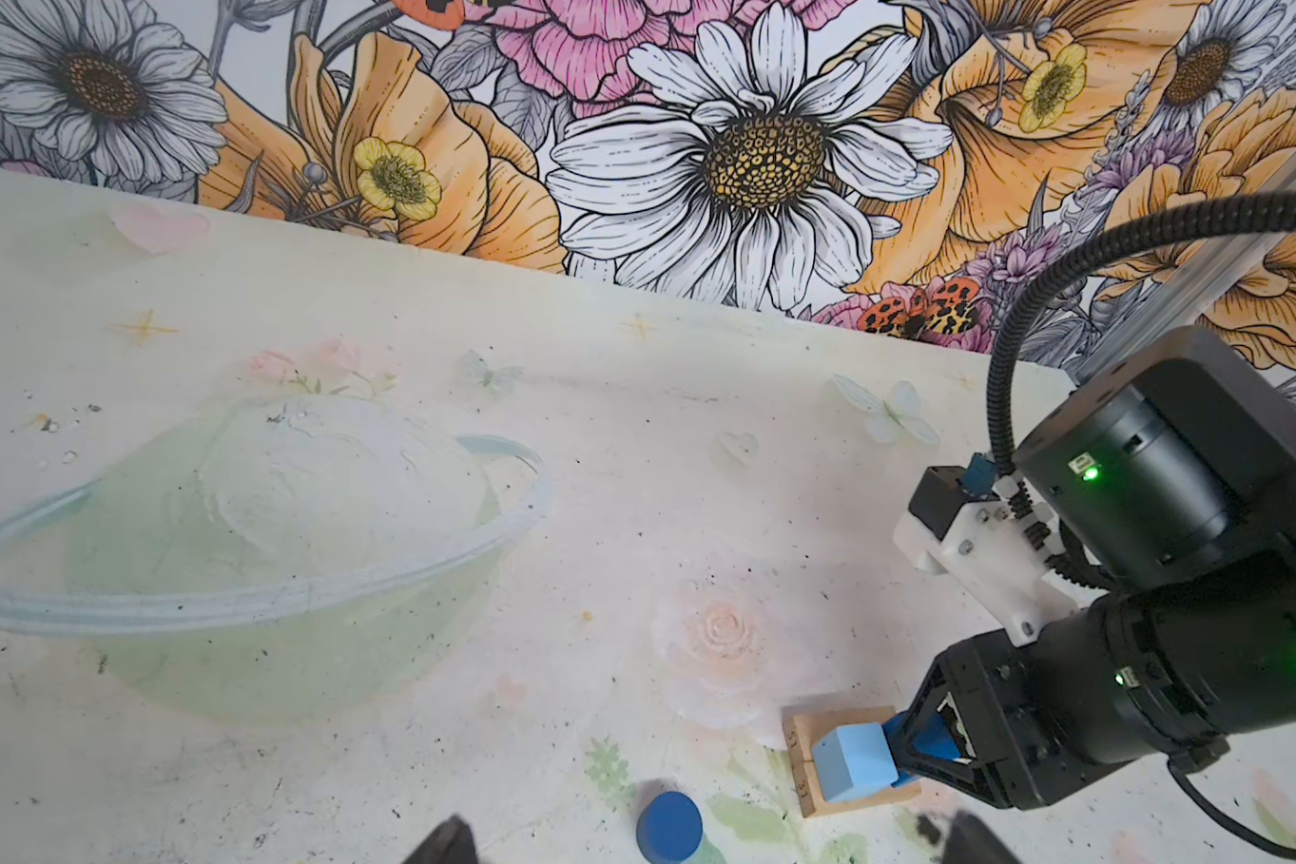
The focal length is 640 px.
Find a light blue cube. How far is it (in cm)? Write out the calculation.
Position in the image: (852, 758)
Edge pixels: (817, 774), (888, 749)
Apparent size = √((888 - 817)² + (774 - 749)²) = 75 px
True size ≈ 4.0 cm
Distance = focal length · true size / apparent size = 640 · 4.0 / 75 = 34.1 cm
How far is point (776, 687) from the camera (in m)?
0.396
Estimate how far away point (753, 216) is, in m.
0.572
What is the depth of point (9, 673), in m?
0.266
